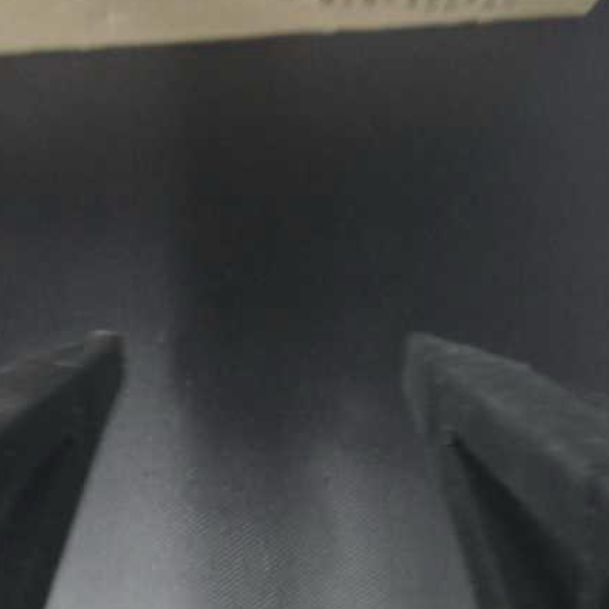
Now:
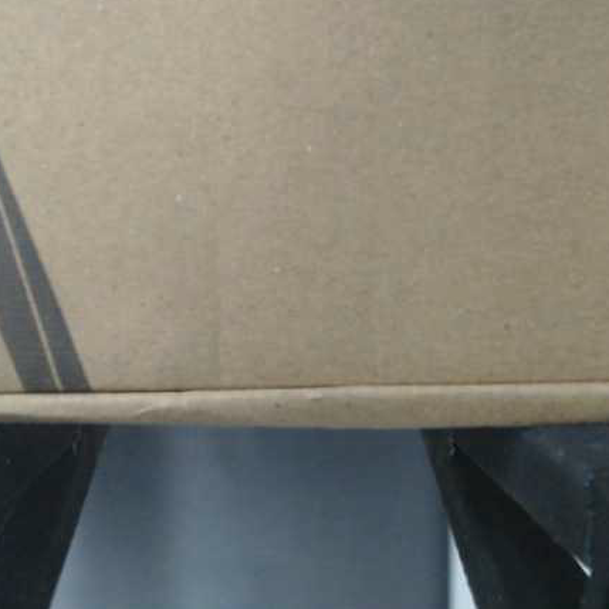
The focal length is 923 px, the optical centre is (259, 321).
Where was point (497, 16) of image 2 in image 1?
out of view
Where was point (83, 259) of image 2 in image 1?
out of view
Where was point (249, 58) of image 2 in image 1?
out of view
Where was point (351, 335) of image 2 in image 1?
out of view
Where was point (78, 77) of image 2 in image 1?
out of view
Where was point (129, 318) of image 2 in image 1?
out of view
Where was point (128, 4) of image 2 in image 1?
out of view
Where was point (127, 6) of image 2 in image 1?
out of view
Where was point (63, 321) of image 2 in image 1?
out of view
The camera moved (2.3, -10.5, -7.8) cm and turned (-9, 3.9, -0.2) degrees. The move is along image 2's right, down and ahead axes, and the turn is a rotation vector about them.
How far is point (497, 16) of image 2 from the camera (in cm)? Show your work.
Same point in image 1: out of view, so can't triangulate
Depth ≈ 8.9 cm
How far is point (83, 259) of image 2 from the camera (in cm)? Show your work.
Same point in image 1: out of view, so can't triangulate
Depth ≈ 10.2 cm
